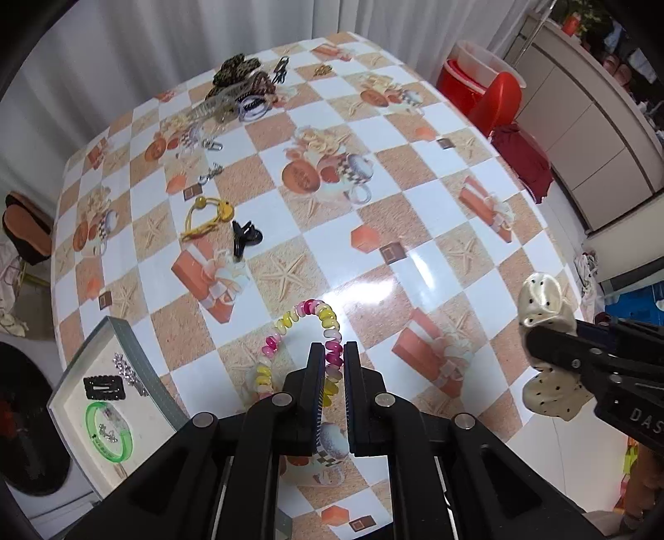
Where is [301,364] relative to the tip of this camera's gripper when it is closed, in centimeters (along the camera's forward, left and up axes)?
(9.6, 3.0, -3.9)

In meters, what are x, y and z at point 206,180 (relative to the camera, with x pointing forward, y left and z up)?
(0.264, 0.155, 0.125)

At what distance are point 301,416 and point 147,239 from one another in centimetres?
28.7

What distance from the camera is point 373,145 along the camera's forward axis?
29.4 centimetres

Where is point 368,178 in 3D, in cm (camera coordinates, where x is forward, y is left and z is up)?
(27.9, -3.9, 12.2)

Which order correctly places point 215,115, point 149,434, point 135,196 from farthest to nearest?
point 215,115 → point 135,196 → point 149,434

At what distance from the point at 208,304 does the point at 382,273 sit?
6.98 inches

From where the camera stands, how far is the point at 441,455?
6.2 cm

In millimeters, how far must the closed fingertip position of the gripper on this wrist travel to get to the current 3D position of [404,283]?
144

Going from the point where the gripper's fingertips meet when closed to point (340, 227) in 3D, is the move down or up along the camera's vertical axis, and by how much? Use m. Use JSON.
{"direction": "up", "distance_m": 0.092}

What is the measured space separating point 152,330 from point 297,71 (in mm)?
457

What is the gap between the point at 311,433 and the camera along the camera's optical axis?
70 mm

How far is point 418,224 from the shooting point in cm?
27.0

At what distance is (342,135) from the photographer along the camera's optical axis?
11.60 inches

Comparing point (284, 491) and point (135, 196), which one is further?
point (135, 196)

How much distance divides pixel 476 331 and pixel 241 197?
0.298 m

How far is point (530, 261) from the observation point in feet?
0.883

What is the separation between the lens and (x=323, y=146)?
0.288 metres

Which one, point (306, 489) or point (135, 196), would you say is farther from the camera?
point (135, 196)

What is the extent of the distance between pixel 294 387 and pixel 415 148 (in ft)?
1.078

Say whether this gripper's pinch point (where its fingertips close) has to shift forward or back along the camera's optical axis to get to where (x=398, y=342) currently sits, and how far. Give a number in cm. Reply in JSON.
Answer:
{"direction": "forward", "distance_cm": 10.6}

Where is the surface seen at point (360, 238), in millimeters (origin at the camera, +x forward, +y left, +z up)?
(260, -26, 46)

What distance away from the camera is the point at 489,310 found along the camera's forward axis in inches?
9.89

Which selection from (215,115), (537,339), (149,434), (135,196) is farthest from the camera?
(215,115)

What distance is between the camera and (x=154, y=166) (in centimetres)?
26.9

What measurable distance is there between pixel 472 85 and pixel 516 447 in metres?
1.269
